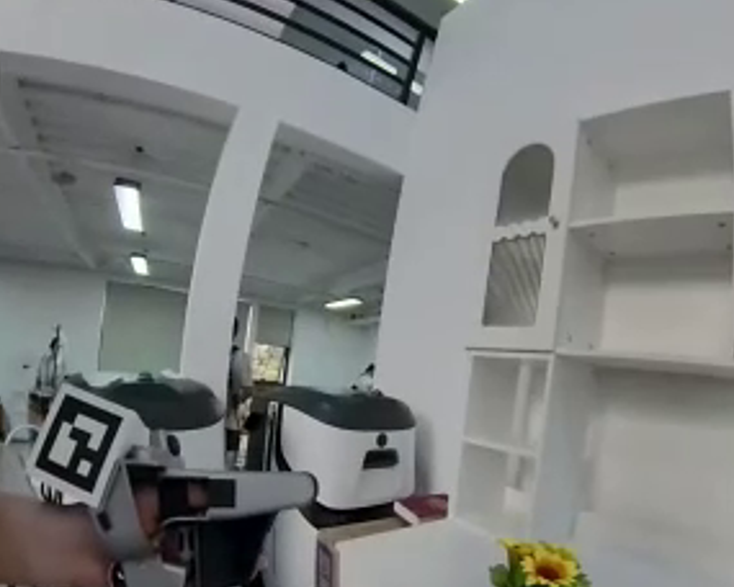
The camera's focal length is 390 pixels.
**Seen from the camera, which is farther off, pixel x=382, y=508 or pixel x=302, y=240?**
pixel x=302, y=240

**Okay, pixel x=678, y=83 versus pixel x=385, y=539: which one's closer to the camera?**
pixel x=385, y=539

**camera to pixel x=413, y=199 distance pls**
roughly 224 cm

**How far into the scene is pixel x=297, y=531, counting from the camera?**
roughly 124 cm

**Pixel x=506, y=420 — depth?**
roughly 109 cm

